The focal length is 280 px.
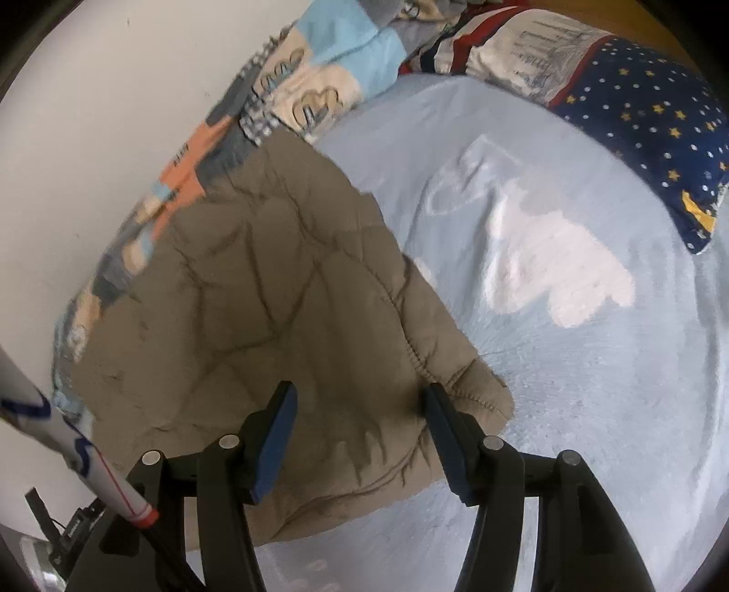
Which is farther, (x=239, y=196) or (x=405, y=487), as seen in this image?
(x=239, y=196)

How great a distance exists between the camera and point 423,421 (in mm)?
121

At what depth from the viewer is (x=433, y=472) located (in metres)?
0.122

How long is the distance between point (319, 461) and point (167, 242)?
217 millimetres

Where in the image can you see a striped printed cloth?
(515, 50)

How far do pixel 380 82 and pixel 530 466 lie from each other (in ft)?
1.726

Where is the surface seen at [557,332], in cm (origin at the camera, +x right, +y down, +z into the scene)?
(12.7, 1.2, 14.9)

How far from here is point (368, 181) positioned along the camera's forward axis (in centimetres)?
29.7

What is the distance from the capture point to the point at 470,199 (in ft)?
0.715

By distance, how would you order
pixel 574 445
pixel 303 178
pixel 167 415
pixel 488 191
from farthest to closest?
pixel 488 191 > pixel 303 178 > pixel 167 415 > pixel 574 445

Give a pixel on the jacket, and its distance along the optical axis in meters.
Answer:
(255,291), 0.160 meters

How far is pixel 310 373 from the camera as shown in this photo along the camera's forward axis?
138 mm

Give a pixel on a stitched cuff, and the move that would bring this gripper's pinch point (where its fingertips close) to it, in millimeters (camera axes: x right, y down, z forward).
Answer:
[474, 387], offset (52, -2, -8)

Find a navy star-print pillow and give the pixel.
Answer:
(651, 118)

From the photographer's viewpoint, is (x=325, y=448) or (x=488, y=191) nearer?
(x=325, y=448)

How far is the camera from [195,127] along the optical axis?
620 mm

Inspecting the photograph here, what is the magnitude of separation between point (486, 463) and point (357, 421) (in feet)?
0.230

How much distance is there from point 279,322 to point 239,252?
64 mm

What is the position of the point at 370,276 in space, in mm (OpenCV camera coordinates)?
(5, -19, 141)

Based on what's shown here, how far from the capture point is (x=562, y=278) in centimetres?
15.9

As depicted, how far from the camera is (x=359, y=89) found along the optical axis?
34.4cm
